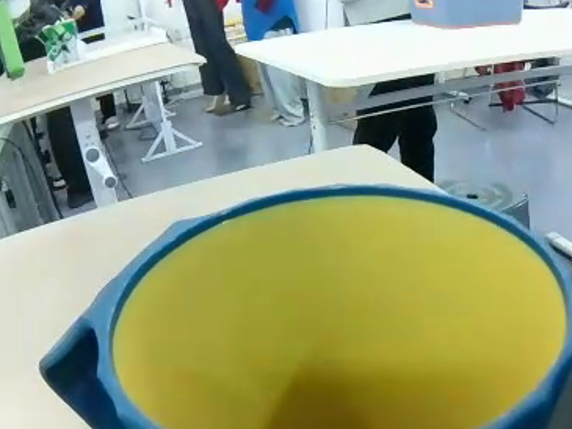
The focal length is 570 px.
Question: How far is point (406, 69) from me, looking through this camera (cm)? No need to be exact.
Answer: Roughly 94 centimetres.

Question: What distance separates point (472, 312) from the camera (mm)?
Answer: Approximately 114 millimetres.

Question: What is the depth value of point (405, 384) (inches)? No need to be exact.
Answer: Roughly 5 inches from the viewpoint.

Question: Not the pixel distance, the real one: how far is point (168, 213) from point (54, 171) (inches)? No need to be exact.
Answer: It comes to 98 inches.

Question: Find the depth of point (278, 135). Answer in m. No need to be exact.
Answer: Around 3.41 metres.

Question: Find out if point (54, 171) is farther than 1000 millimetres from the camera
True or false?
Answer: true

